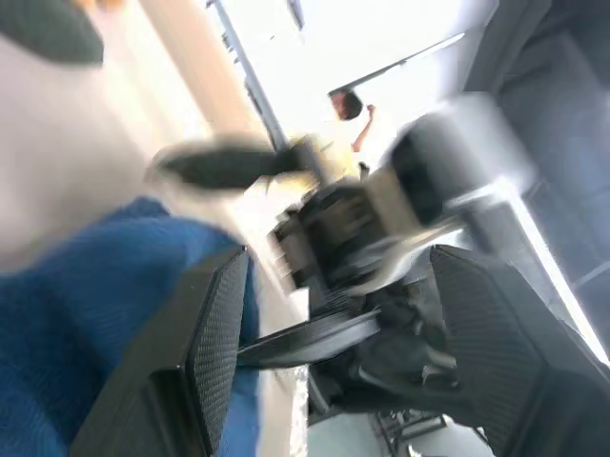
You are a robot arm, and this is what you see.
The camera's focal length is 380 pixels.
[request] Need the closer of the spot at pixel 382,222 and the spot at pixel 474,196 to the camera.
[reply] The spot at pixel 474,196.
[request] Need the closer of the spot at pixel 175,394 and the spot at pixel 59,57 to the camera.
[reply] The spot at pixel 175,394.
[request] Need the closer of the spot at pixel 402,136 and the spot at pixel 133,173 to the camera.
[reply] The spot at pixel 402,136.
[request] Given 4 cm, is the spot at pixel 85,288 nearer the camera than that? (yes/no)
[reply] No.
